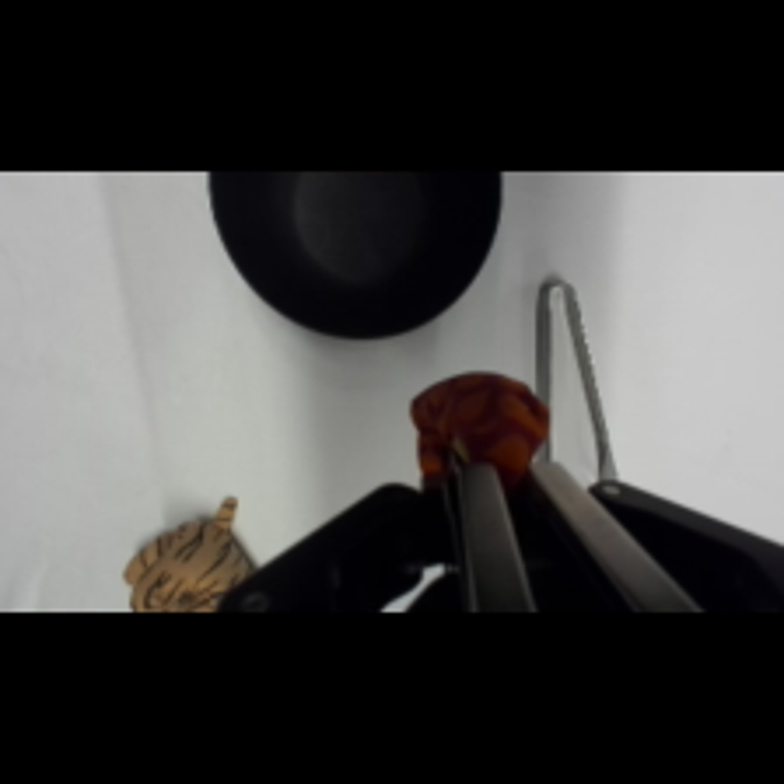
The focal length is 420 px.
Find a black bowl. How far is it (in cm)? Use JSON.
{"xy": [344, 253], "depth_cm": 31.6}
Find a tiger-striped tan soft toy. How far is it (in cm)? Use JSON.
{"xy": [190, 568], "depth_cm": 31.0}
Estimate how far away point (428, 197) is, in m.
0.31
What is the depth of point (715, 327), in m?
0.35
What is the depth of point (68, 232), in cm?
30.5
